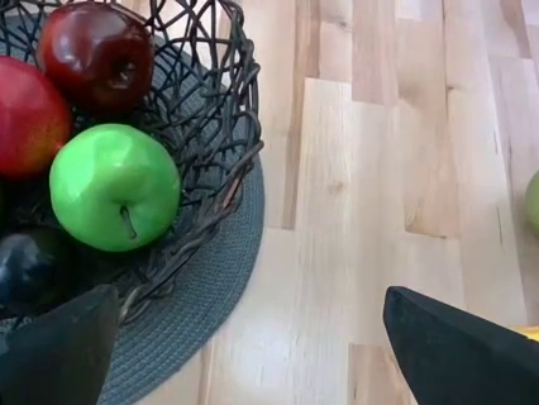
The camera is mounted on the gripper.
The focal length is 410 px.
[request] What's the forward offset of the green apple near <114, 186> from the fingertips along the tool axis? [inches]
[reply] Looks like 5.3 in.
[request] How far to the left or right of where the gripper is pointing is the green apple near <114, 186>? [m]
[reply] 0.069 m to the left, more or less.
